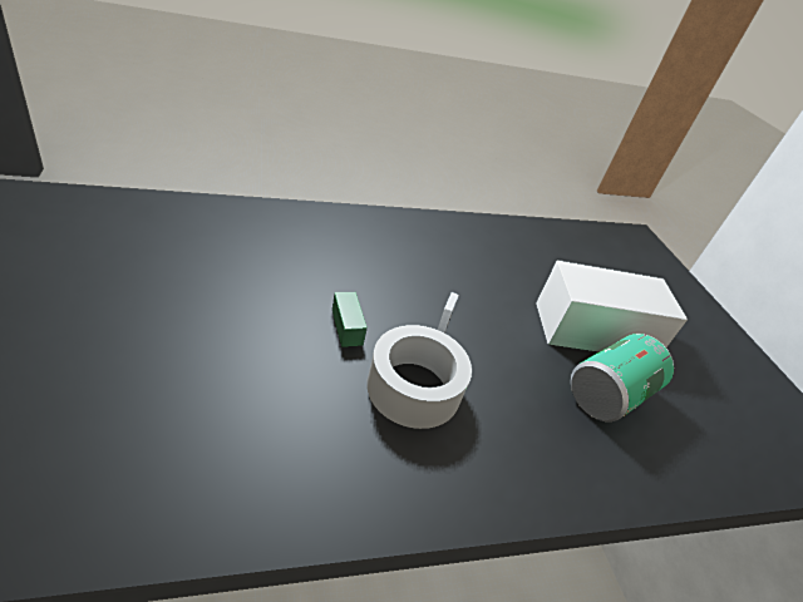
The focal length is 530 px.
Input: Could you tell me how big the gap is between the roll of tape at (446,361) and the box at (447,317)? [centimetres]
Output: 2.0
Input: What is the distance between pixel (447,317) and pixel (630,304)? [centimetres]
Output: 24.6
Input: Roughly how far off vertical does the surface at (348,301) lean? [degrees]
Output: 90
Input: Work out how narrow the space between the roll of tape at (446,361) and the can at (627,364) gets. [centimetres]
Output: 13.3
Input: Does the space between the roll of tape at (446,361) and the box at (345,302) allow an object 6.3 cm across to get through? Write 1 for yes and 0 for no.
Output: 0
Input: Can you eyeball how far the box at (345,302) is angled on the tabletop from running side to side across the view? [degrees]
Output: 74
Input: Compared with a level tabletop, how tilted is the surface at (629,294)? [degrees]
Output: 0
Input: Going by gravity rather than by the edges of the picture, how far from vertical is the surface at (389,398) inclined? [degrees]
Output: 0
